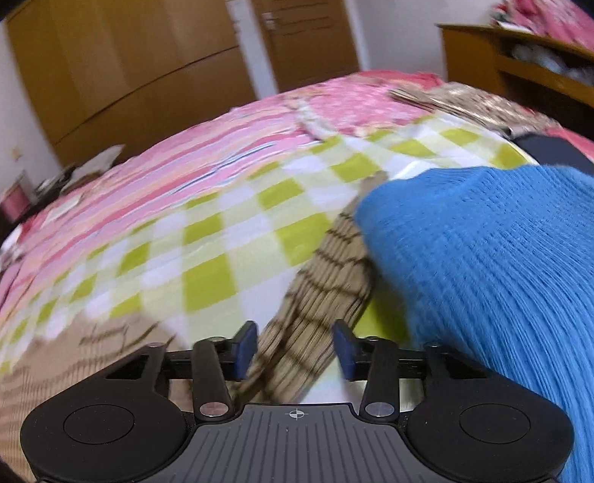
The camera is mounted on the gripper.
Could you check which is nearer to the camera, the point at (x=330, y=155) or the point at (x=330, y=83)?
The point at (x=330, y=155)

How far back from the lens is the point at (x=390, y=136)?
44.9 cm

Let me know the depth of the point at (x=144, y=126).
176.6 cm

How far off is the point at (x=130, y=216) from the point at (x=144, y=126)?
171.1 cm

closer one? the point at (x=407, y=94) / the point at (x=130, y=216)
The point at (x=130, y=216)

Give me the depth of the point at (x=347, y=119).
57.3 cm

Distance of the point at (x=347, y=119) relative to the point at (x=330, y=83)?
51.1 cm

